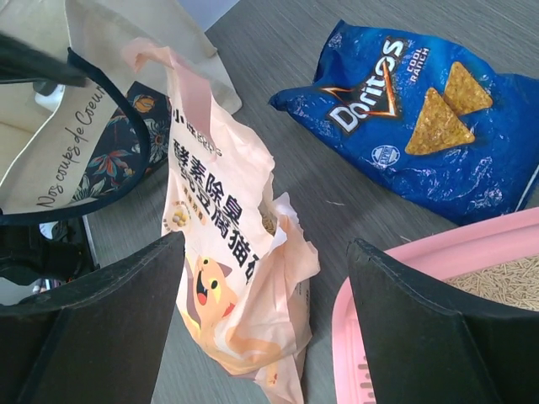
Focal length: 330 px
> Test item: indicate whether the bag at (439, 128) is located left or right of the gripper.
right
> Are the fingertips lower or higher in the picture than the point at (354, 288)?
higher
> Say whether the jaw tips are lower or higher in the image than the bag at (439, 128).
lower
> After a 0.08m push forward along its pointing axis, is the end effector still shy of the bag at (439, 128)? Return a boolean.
true
